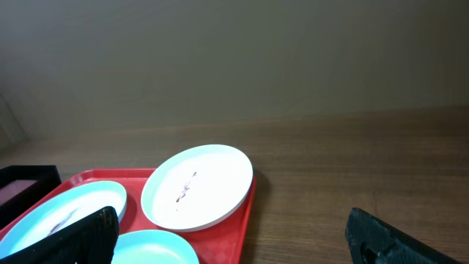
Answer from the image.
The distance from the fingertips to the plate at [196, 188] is 12.2in.
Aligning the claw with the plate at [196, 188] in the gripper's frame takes 2.4in left and 7.0in down.
